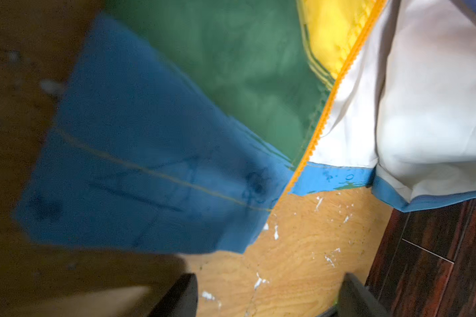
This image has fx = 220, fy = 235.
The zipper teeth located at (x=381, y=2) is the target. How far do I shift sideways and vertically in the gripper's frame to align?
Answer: 2.9 inches right, 4.2 inches up
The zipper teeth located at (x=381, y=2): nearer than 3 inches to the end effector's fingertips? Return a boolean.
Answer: false
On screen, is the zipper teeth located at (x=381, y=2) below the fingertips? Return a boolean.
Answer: false
